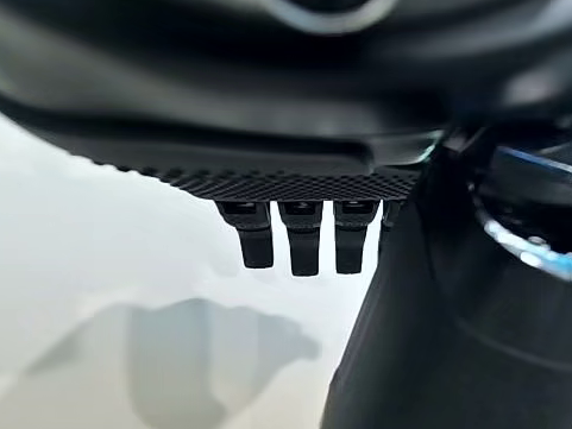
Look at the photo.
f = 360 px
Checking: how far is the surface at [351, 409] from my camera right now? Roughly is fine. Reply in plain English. From where the picture was taken, the surface at [351, 409] is about 8 cm away.
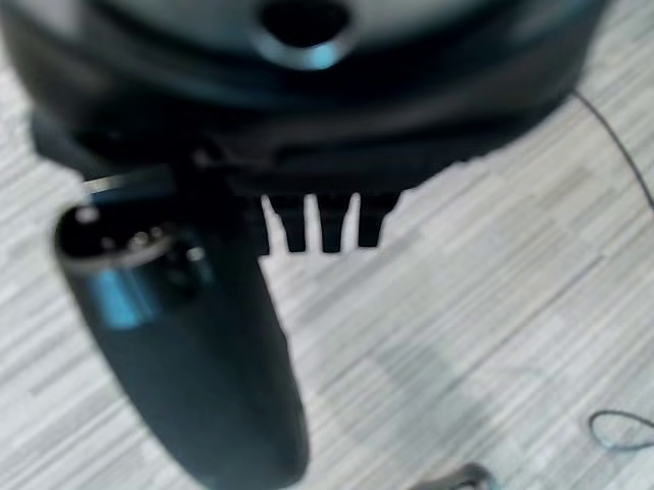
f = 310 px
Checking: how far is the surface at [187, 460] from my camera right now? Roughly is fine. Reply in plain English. From where the picture was taken, the surface at [187, 460] is about 7 cm away.
